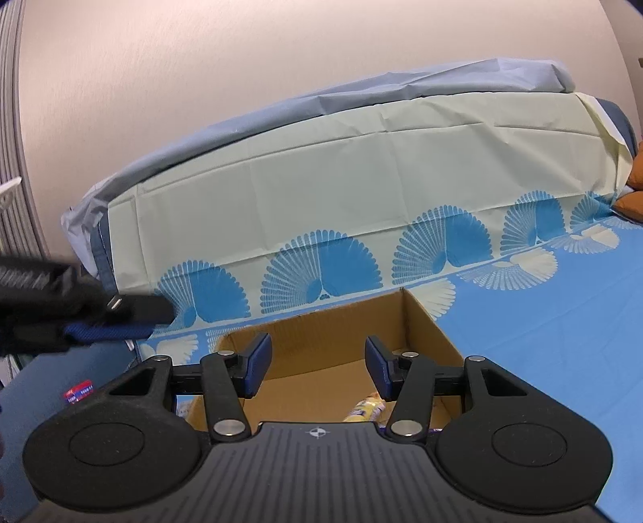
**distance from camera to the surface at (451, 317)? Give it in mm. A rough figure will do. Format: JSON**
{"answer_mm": 512}

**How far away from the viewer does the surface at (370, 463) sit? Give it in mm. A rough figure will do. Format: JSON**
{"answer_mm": 46}

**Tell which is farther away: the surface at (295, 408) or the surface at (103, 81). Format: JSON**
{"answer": "surface at (103, 81)"}

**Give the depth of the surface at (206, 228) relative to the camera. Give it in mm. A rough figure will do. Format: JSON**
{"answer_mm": 641}

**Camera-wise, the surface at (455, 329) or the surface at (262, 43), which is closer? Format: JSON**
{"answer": "surface at (455, 329)"}

